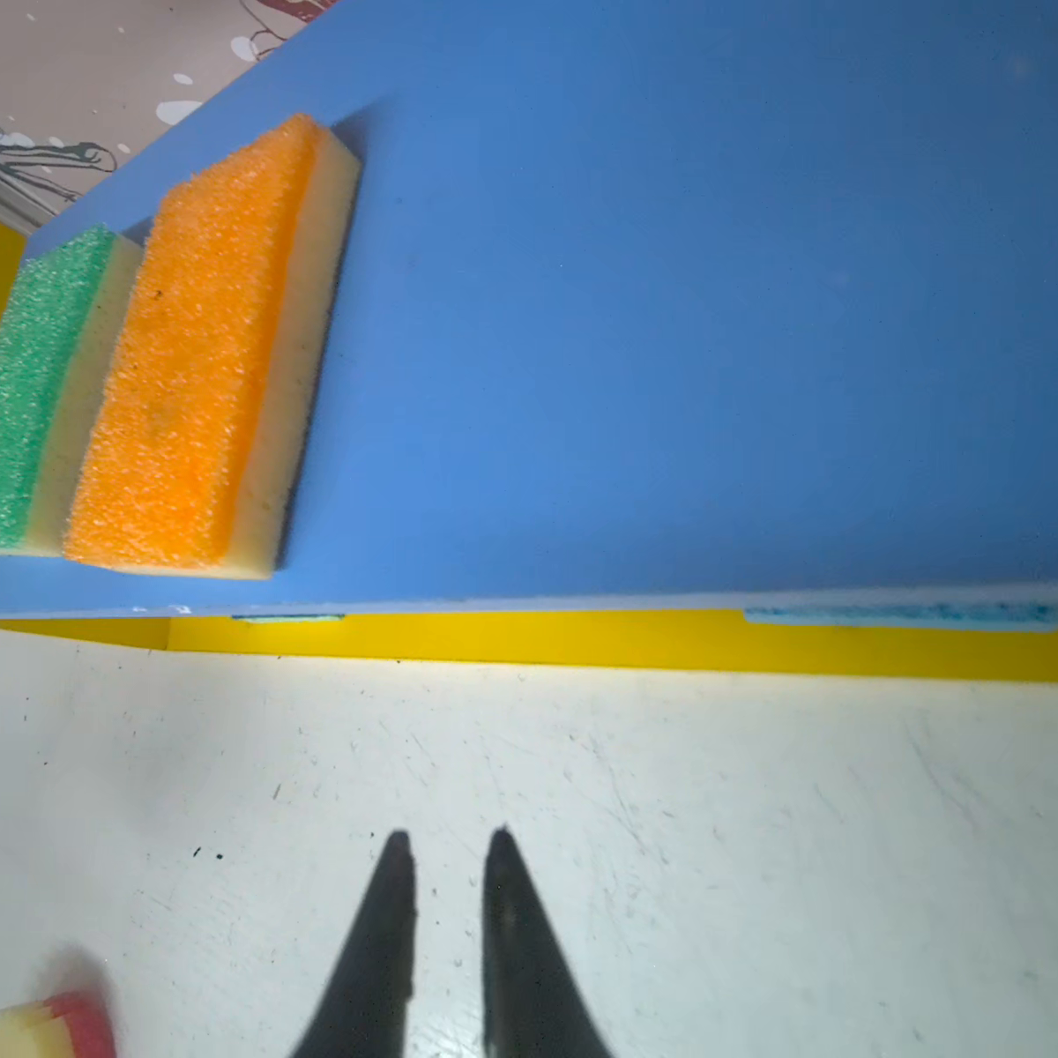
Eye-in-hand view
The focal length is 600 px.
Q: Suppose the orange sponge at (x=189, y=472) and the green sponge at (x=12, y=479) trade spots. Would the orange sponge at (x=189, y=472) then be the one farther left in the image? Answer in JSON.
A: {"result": "yes"}
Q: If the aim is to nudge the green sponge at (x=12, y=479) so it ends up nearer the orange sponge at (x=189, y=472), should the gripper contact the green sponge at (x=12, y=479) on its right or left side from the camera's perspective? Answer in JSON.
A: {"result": "left"}
